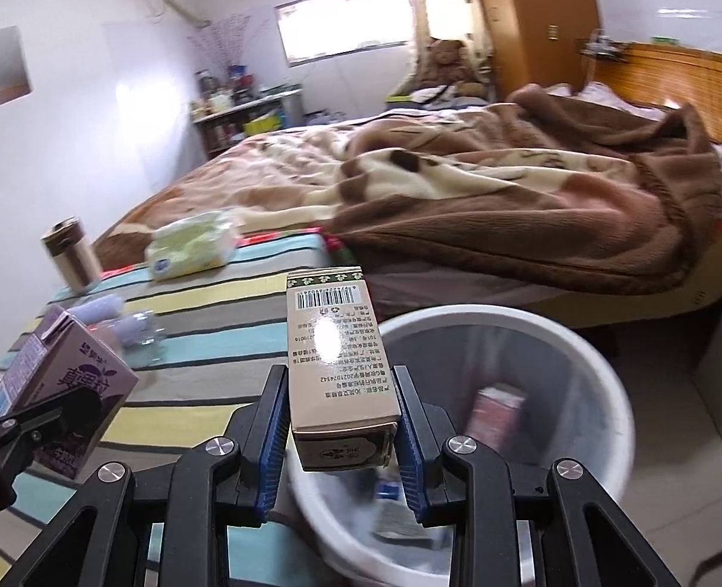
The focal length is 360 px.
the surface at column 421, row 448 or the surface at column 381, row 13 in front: The surface at column 421, row 448
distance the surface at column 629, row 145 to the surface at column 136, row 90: 2.30 metres
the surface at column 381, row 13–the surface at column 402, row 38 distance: 0.24 metres
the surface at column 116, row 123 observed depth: 1.46 metres
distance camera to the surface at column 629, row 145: 0.66 metres
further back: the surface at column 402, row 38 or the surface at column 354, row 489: The surface at column 402, row 38
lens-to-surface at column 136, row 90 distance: 1.57 metres
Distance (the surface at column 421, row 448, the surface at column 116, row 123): 2.11 metres
